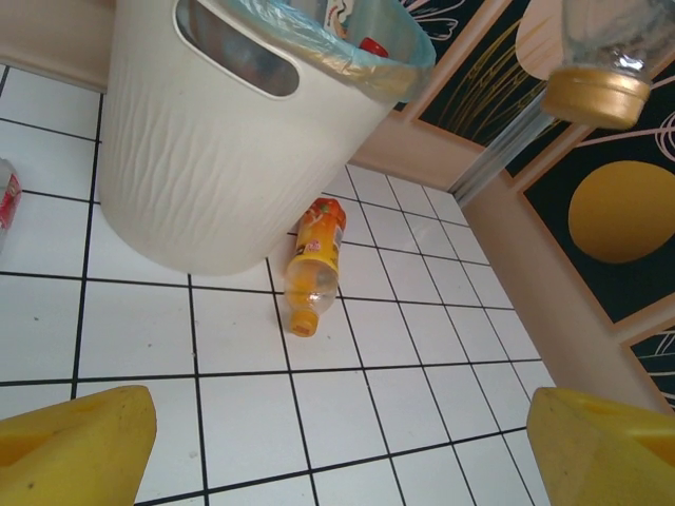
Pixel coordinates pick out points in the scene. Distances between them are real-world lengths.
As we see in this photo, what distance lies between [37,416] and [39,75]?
1.959 feet

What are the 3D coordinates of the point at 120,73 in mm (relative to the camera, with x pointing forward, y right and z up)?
(325, -169, 143)

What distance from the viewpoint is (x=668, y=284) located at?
2.117 ft

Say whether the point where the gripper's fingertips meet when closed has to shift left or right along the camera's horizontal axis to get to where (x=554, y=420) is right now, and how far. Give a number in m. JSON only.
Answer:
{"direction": "right", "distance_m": 0.043}

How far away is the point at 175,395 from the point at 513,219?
29.43 inches

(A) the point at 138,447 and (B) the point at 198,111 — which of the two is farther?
(B) the point at 198,111

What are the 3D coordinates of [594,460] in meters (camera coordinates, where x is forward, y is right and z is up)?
(0.071, 0.045, -0.035)

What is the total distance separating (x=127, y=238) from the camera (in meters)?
0.433

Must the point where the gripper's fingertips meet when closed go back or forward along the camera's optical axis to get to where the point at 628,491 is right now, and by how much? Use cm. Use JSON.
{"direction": "back", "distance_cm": 3.0}

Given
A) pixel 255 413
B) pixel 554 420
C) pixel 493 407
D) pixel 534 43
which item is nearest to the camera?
pixel 554 420

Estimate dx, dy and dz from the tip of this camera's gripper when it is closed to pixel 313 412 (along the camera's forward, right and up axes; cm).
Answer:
(34.0, -2.4, -13.0)

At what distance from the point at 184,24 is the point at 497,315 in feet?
2.140

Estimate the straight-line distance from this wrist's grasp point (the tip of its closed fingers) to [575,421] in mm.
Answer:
46

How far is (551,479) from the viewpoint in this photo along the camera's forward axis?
0.280 ft

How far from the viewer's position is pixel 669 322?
0.637 meters

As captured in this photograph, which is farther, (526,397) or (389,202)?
(389,202)

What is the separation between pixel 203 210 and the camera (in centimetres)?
37.6

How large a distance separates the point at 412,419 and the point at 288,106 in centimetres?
38.3

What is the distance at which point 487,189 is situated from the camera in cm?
93.5

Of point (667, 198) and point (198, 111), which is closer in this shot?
point (198, 111)

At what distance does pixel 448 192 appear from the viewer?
980 millimetres

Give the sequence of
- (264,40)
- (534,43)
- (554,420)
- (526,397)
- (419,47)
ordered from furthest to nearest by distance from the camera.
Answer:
1. (534,43)
2. (526,397)
3. (419,47)
4. (264,40)
5. (554,420)

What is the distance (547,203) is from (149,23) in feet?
2.526

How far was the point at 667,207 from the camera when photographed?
66.1 centimetres

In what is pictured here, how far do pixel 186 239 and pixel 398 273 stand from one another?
1.148 ft

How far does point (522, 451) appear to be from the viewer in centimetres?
55.9

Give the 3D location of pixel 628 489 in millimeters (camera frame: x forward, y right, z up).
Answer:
(64, 45, -36)
